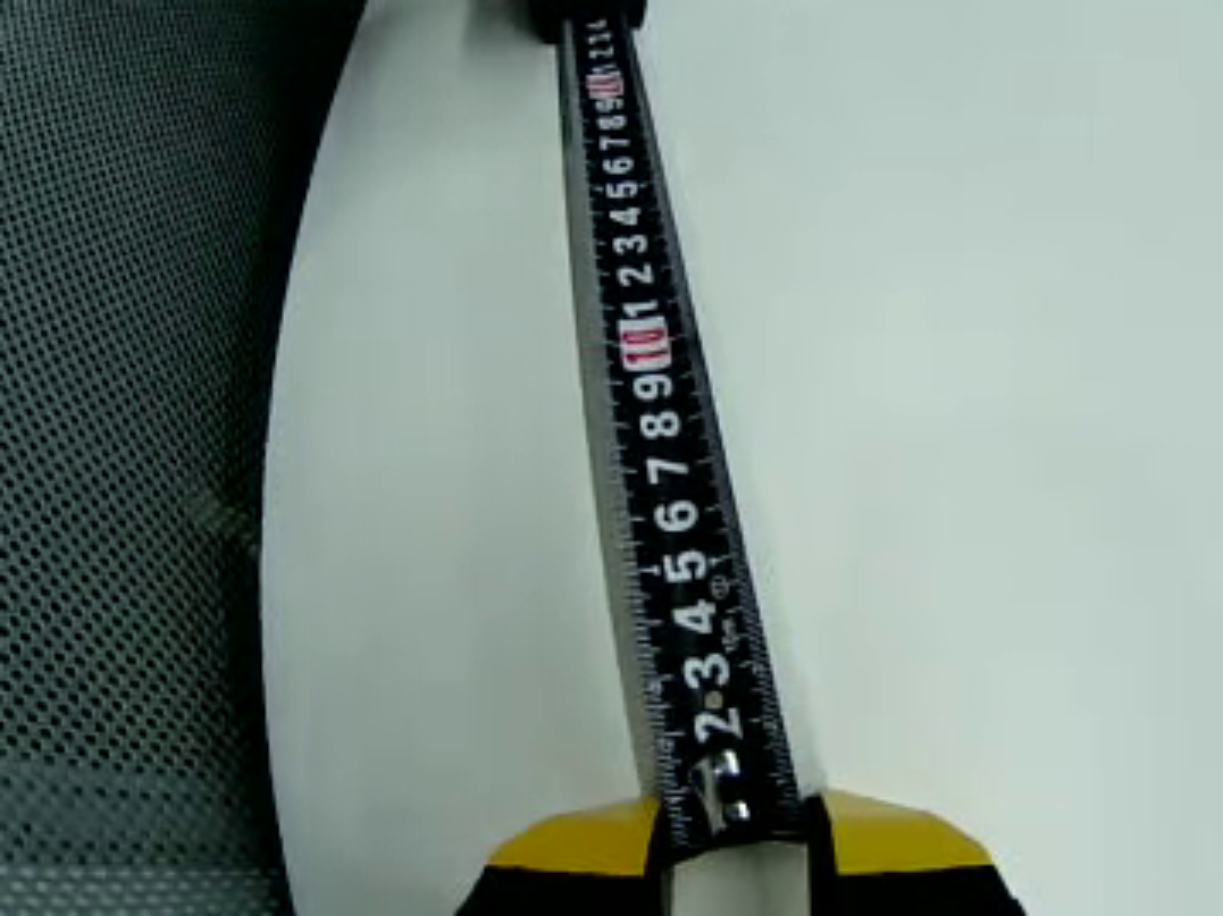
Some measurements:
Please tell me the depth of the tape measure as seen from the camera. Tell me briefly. Roughly 120 millimetres.
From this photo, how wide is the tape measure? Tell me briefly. 26 millimetres or so.
